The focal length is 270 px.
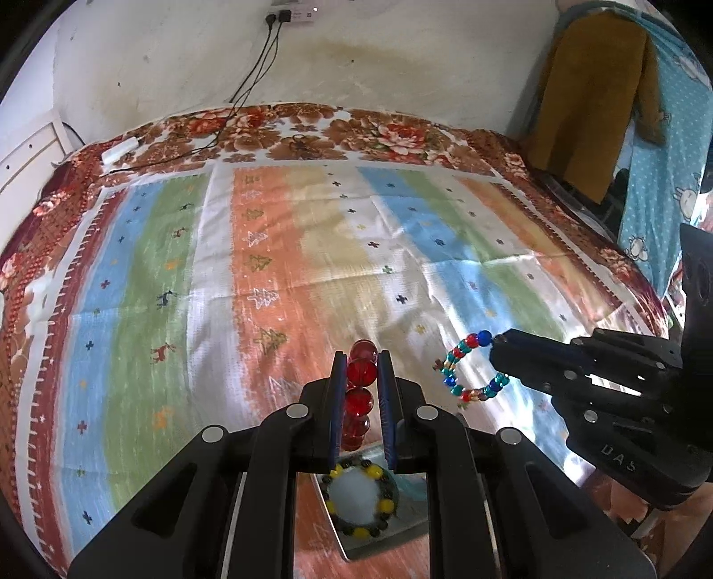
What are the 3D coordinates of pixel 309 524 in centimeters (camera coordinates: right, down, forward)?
(-4.8, 21.0, 18.0)

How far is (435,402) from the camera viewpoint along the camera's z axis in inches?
11.41

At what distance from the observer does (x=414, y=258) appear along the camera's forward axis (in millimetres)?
452

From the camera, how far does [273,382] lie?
0.276 m

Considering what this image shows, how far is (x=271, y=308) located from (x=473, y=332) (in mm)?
285

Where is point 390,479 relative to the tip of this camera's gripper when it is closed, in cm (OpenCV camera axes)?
(2.9, 14.7, 9.3)

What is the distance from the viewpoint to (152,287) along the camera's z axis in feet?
1.022

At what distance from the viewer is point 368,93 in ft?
2.713

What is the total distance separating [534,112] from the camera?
945mm

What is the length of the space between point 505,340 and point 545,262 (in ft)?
1.889

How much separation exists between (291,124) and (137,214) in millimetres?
573

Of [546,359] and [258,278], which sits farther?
[258,278]

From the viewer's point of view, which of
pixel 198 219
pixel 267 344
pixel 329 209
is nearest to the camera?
pixel 267 344

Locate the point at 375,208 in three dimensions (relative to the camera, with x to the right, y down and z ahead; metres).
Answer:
(0.029, -0.177, 0.545)

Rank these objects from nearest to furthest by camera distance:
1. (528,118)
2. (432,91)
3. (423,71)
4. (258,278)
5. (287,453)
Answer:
(287,453)
(258,278)
(423,71)
(432,91)
(528,118)

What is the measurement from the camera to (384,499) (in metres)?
0.208

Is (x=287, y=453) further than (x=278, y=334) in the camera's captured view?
No

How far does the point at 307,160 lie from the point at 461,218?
424 millimetres

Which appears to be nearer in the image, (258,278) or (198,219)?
(258,278)

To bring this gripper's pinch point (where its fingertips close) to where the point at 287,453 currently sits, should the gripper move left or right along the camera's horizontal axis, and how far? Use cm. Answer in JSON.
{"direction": "left", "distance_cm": 1.9}

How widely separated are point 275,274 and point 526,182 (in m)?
1.062

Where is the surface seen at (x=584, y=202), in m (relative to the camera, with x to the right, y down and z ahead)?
(0.985, -0.403, 0.856)

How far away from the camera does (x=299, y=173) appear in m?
0.591

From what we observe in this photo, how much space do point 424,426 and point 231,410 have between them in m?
0.241

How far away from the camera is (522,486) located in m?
0.045

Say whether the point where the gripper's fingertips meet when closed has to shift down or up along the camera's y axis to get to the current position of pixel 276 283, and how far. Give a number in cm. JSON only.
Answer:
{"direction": "up", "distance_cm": 4.9}

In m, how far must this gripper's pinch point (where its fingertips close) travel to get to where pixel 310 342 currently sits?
0.201
